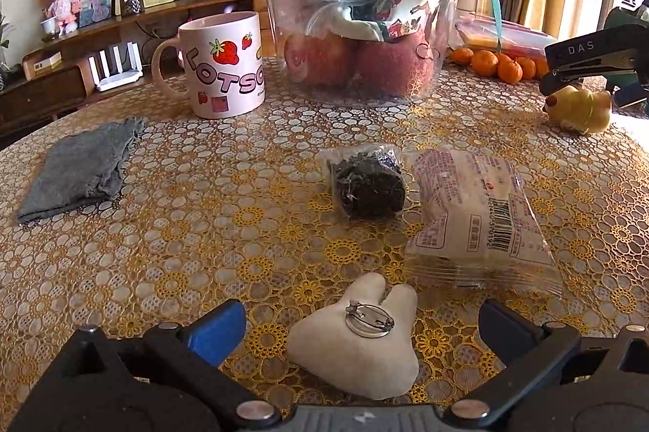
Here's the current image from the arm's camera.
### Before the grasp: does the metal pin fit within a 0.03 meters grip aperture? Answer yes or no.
Yes

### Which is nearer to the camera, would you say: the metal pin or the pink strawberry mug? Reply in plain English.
The nearer one is the metal pin.

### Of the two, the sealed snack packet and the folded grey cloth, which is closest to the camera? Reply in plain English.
The sealed snack packet is nearer.

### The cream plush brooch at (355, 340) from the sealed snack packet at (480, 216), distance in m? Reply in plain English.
They're about 0.083 meters apart.

